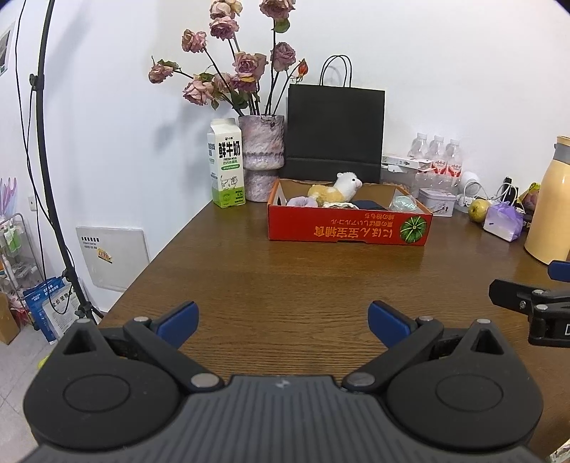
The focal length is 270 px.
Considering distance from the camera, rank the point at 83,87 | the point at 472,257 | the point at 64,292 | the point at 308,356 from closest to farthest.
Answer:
1. the point at 308,356
2. the point at 472,257
3. the point at 83,87
4. the point at 64,292

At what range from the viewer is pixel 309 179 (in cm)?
69.9

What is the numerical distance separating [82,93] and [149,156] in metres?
0.455

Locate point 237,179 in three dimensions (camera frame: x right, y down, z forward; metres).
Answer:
(-0.122, -0.153, 0.688)

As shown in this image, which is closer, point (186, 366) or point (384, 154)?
point (186, 366)

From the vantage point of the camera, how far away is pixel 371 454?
0.035 m

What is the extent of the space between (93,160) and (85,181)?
10.8 centimetres

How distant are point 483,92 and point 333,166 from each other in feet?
2.086

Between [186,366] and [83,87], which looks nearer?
[186,366]

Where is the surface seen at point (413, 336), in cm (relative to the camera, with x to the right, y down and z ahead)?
(4.6, 3.5, 8.1)

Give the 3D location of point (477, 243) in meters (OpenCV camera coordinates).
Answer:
(0.468, 0.015, 0.519)

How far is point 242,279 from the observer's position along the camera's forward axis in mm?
400

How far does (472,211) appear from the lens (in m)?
0.638

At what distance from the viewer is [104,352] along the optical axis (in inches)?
2.49

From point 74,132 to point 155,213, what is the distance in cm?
53.8

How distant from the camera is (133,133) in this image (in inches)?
31.01

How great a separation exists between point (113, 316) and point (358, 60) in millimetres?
855

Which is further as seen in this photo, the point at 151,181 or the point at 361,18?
the point at 151,181

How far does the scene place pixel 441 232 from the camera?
1.888 feet

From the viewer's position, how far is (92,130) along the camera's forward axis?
78.4 cm

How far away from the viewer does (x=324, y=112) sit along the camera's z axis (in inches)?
24.69

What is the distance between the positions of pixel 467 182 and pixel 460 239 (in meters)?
0.284

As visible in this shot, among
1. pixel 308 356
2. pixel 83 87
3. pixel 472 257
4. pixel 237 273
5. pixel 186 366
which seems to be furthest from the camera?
pixel 83 87
